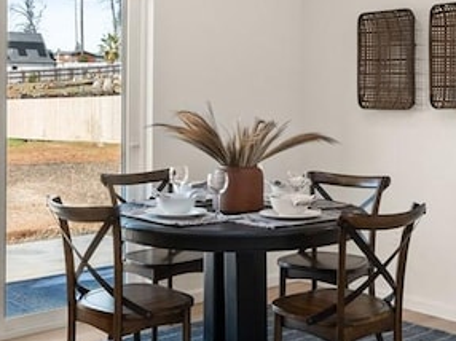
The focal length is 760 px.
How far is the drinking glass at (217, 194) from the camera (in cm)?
337.9
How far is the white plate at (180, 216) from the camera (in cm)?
325.3
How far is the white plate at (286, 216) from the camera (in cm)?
326.2
